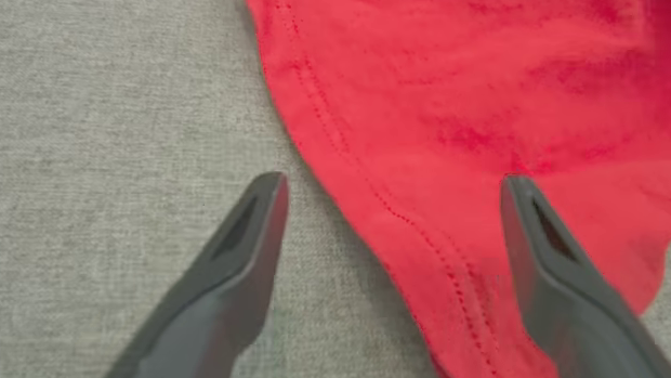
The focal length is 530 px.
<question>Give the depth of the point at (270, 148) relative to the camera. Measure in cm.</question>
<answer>16.3</answer>
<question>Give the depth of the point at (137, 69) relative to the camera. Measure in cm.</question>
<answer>17.5</answer>
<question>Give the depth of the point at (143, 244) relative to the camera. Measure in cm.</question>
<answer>13.8</answer>
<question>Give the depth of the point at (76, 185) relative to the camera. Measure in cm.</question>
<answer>14.5</answer>
